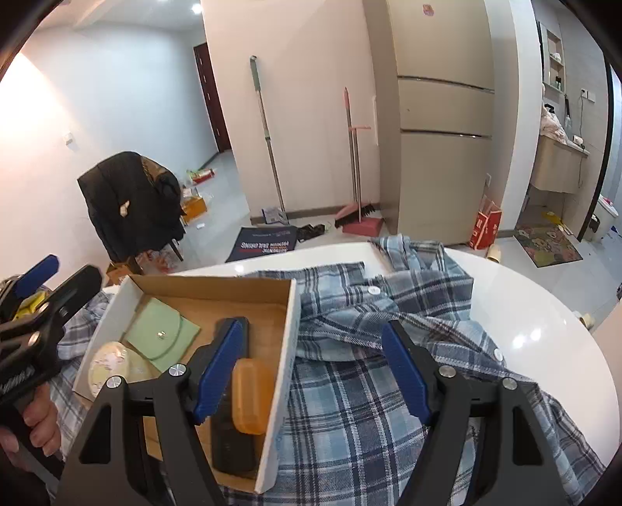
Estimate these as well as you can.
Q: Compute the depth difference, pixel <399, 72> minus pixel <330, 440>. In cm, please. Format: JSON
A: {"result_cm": 55}
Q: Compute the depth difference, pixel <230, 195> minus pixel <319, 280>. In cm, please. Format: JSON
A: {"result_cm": 204}
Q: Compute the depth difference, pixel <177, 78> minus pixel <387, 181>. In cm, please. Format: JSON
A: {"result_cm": 100}
